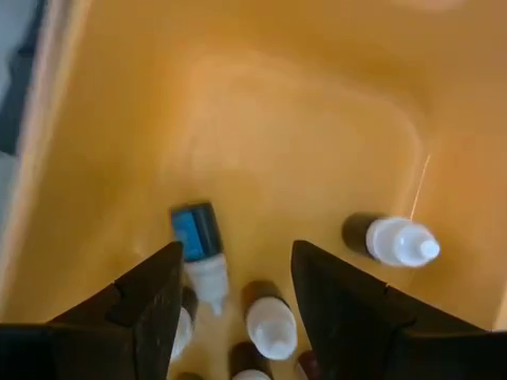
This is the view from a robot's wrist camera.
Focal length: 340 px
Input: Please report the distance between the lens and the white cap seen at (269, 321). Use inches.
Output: Approximately 4.6 in
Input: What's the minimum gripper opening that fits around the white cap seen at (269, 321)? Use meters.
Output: Approximately 0.017 m
